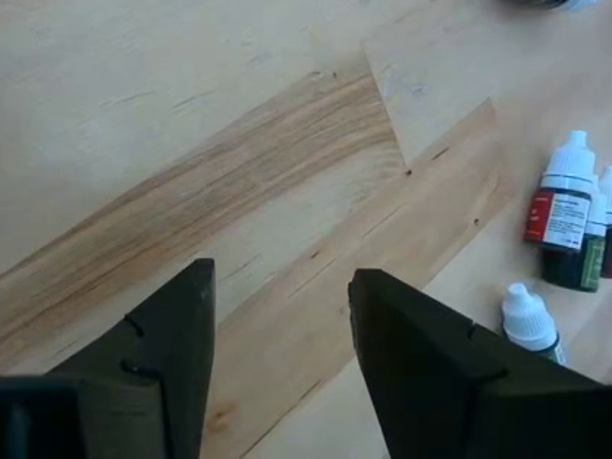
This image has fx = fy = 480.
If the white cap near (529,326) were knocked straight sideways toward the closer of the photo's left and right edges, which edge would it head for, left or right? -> right
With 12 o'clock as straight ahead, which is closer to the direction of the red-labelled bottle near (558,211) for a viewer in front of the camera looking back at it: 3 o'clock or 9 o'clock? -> 9 o'clock
